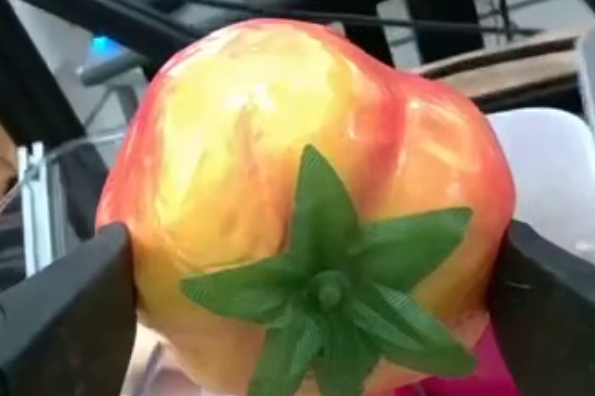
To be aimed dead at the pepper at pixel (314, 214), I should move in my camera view up.
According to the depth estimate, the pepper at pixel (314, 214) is 9 cm from the camera.
